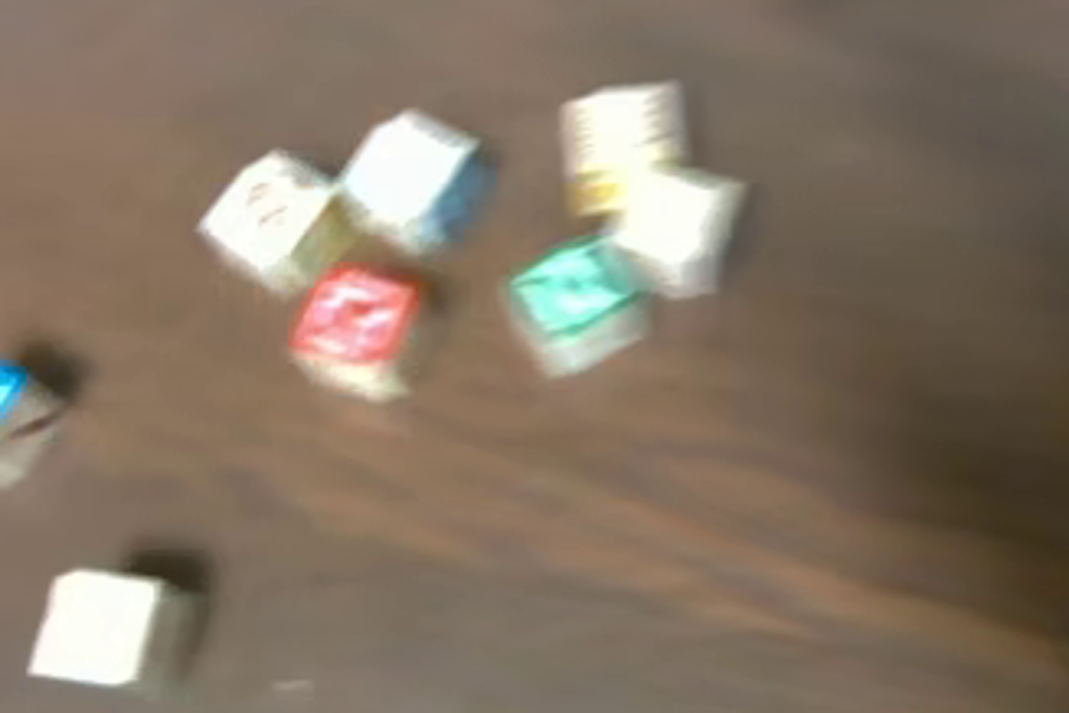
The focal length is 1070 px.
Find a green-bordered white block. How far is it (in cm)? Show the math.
Location: (580, 309)
Edge pixels: (546, 255), (607, 356)
Size in pixels = sqrt((607 - 546)^2 + (356 - 255)^2) = 118 px
Actual size ≈ 4.0 cm
Depth = focal length * actual size / size in pixels = 1070 * 4.0 / 118 = 36.3 cm
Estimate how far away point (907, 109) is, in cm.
40.0
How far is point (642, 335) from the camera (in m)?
0.375
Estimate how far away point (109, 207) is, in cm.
39.9
